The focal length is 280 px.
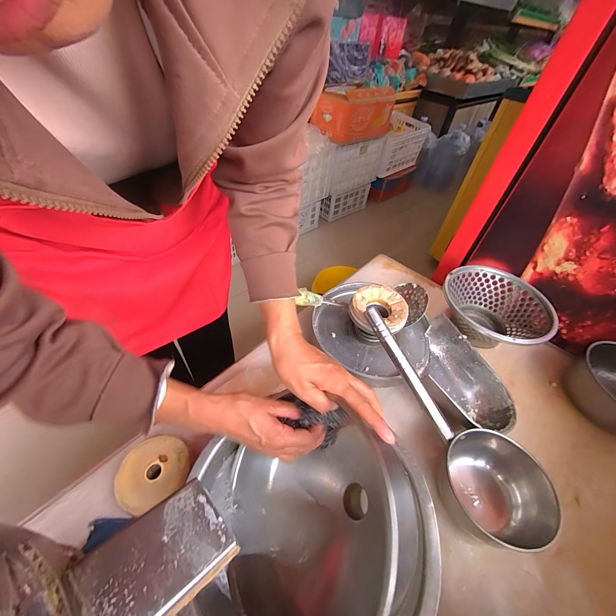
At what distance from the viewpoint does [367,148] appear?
187.3 centimetres

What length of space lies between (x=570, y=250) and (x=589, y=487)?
44.7cm

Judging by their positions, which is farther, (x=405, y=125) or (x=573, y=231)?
(x=405, y=125)

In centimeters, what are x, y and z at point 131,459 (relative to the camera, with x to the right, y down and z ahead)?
(-26.6, 22.8, 42.2)

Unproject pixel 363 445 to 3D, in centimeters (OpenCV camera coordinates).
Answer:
(7.8, 19.5, 39.7)

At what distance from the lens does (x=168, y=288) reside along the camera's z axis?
20.92 inches

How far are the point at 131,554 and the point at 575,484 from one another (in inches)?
25.31

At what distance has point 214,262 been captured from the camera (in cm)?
57.6

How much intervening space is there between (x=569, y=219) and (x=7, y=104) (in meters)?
0.81

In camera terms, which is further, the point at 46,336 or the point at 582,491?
the point at 582,491

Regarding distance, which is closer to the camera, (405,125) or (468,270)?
(468,270)

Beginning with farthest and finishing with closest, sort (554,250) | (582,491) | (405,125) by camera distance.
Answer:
1. (405,125)
2. (554,250)
3. (582,491)

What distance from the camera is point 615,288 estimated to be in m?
0.56

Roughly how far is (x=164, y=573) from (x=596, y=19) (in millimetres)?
876

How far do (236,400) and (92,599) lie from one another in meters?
0.21

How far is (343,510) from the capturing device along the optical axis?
38.7 cm

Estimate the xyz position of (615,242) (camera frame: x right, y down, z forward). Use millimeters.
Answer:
(592, -126, 538)

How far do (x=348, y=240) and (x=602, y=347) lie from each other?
2.28 meters

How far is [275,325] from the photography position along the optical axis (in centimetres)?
34.0

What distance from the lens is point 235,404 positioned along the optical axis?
336 millimetres

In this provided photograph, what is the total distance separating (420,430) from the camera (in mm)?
505

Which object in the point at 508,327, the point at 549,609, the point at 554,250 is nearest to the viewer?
the point at 549,609

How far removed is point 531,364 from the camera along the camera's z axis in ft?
2.08
